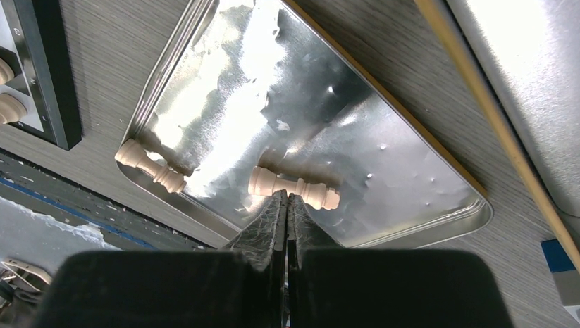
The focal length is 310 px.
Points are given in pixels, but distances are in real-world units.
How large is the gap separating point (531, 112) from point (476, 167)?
0.039 m

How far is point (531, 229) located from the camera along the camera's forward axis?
177 mm

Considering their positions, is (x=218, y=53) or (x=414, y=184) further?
(x=414, y=184)

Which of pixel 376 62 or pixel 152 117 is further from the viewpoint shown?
pixel 152 117

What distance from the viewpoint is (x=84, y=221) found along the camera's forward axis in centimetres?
34.0

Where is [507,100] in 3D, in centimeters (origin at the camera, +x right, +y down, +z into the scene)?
(8.9, -2.6, 12.3)

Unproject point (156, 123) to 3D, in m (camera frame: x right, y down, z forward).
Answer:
(-0.084, -0.026, 0.192)

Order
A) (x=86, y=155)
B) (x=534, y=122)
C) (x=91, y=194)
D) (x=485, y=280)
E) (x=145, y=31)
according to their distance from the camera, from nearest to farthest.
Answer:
1. (x=485, y=280)
2. (x=534, y=122)
3. (x=145, y=31)
4. (x=86, y=155)
5. (x=91, y=194)

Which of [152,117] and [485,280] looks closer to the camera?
[485,280]

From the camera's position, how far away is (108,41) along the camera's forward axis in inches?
6.23

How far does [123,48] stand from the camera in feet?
0.522

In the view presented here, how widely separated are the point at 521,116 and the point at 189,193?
0.713 feet

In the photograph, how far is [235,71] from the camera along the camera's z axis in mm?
149

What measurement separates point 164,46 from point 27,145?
0.199m

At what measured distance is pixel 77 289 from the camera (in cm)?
3.2

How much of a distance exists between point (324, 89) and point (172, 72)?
8.1 centimetres

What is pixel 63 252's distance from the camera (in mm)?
455

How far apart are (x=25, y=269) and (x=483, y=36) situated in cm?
77.4

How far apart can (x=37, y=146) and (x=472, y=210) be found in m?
0.332

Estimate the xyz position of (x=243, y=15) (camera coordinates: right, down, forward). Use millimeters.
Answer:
(-20, -62, 128)

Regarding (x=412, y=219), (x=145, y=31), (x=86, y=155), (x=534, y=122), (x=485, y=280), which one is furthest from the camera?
(x=86, y=155)

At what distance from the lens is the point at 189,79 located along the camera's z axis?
16.0 cm

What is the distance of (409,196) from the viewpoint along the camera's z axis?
180mm
